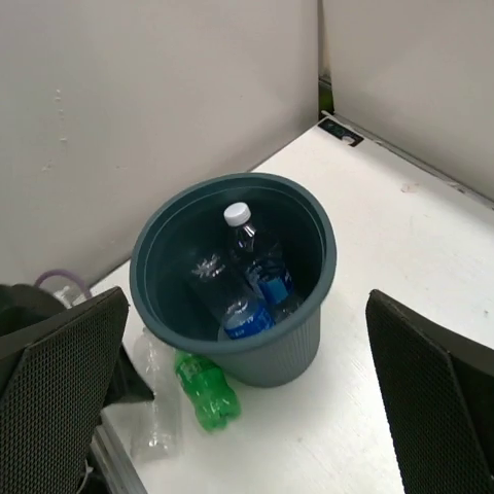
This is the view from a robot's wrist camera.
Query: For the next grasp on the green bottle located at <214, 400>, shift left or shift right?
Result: left
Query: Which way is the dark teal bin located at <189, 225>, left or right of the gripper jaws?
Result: left
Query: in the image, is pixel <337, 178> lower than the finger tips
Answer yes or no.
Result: No.
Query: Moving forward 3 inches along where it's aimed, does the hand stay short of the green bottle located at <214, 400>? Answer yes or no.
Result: Yes.
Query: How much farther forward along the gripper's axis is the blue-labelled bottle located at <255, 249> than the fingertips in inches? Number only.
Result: 10.0
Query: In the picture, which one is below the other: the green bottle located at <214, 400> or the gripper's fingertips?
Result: The green bottle located at <214, 400>.
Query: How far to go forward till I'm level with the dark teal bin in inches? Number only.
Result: 10.9
